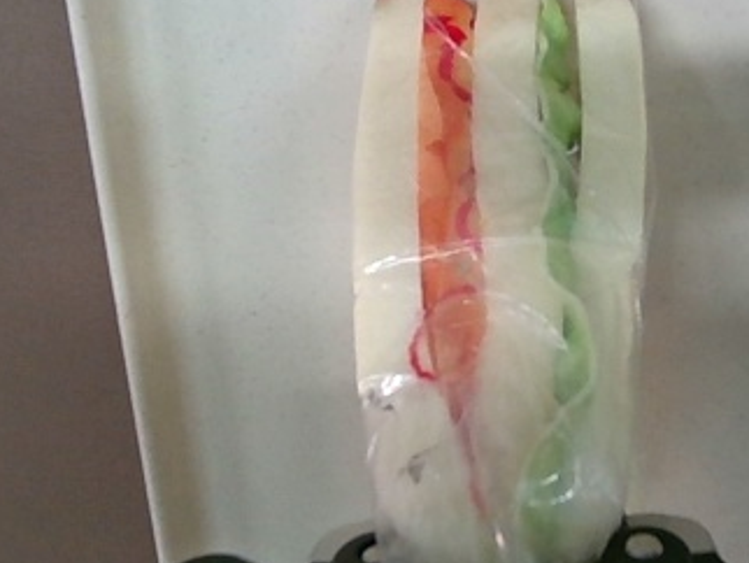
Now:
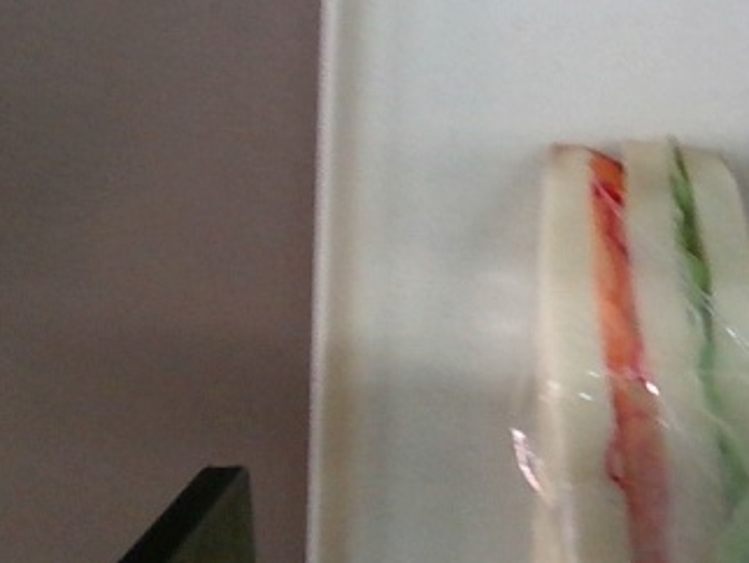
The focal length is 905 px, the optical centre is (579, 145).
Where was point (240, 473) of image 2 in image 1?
on the gripper
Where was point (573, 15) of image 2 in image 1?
out of view
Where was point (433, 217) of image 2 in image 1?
[232, 105]
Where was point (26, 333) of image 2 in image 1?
out of view
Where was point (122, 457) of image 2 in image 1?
out of view
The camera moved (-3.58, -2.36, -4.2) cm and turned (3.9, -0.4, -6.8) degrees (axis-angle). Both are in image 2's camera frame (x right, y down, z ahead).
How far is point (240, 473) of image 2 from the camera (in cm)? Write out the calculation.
In image 1: it moves with the camera, so can't triangulate
Estimated depth ~ 14.3 cm
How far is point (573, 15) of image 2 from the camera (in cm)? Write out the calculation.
In image 1: out of view, so can't triangulate
Estimated depth ~ 23.1 cm
